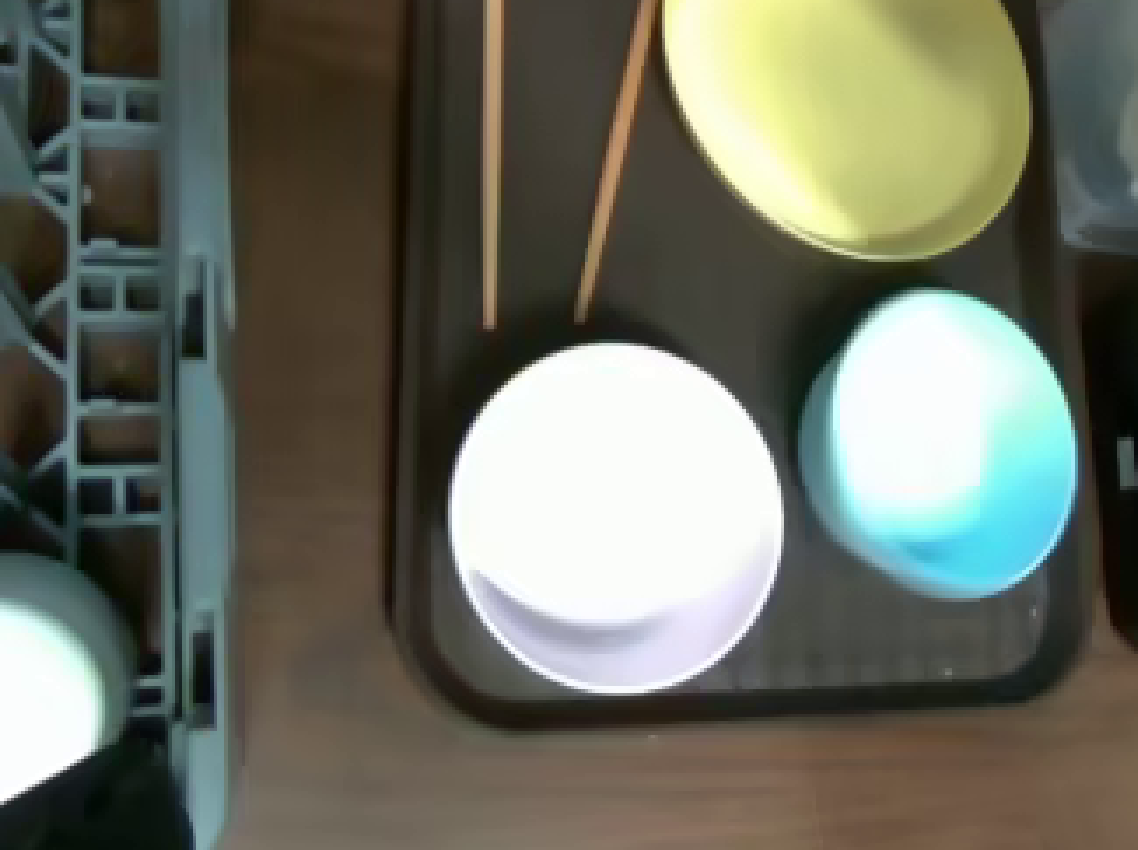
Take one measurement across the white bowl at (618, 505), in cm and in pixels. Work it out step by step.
True size ≈ 12.0 cm
Opposite edges: (616, 344), (616, 690)
Apparent size = 690 − 344 = 346 px
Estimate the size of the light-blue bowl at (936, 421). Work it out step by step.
True size ≈ 11.5 cm
Opposite edges: (868, 564), (1022, 334)
Apparent size = √((1022 − 868)² + (564 − 334)²) = 277 px
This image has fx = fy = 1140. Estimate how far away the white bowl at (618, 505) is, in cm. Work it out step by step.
Depth = focal length × true size / apparent size = 1140 × 12.0 / 346 = 39.5 cm
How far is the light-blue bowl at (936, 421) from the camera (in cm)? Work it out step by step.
Depth = focal length × true size / apparent size = 1140 × 11.5 / 277 = 47.3 cm
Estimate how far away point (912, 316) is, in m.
0.459
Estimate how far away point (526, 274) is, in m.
0.444
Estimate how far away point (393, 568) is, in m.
0.406
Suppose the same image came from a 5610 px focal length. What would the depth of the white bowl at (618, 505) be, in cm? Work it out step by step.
Depth = focal length × true size / apparent size = 5610 × 12.0 / 346 = 194.6 cm
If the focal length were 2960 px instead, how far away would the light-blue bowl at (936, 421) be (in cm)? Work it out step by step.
Depth = focal length × true size / apparent size = 2960 × 11.5 / 277 = 122.9 cm
